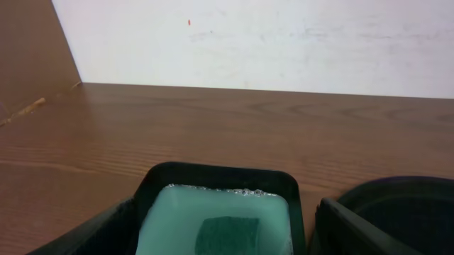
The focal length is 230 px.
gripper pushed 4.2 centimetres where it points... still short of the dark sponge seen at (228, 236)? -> Yes
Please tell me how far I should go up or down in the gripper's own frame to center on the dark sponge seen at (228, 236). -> Down 12.8 centimetres
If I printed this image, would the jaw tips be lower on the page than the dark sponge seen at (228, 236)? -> No
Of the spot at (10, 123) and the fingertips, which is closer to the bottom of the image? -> The fingertips
